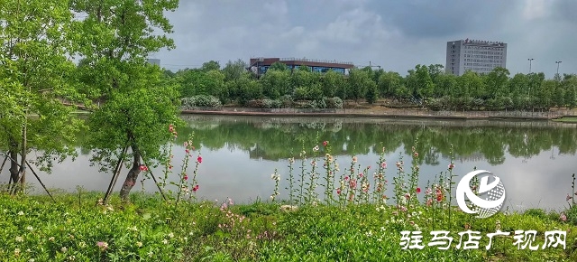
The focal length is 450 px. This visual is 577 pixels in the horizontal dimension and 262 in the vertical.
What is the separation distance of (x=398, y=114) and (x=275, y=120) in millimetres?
15194

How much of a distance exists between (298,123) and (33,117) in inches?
1245

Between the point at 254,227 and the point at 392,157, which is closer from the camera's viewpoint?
the point at 254,227

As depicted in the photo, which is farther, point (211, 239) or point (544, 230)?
point (544, 230)

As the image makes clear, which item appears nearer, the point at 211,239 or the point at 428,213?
the point at 211,239

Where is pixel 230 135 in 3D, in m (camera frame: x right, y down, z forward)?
(-3.60, 0.25, 27.78)

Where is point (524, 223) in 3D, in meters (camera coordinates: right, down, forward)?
(3.33, 1.30, 6.34)

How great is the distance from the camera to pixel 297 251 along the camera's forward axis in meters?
3.24

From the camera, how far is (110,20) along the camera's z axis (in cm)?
973

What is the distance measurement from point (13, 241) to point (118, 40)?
693cm

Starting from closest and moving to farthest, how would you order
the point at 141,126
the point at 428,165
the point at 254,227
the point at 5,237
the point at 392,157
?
the point at 5,237 → the point at 254,227 → the point at 141,126 → the point at 428,165 → the point at 392,157

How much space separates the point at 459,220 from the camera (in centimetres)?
561

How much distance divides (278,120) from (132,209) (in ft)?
124

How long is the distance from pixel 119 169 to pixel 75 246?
559 centimetres

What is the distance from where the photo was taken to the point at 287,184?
11.3m

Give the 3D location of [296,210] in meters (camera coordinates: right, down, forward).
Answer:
(0.10, 0.99, 5.60)

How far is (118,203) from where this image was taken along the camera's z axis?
305 inches

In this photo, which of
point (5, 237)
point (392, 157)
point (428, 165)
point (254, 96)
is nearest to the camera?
point (5, 237)

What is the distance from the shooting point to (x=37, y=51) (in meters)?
7.17

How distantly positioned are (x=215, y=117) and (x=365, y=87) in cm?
2031

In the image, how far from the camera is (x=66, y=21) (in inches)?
307

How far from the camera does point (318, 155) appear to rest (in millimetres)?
16719

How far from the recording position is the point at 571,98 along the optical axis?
174 feet
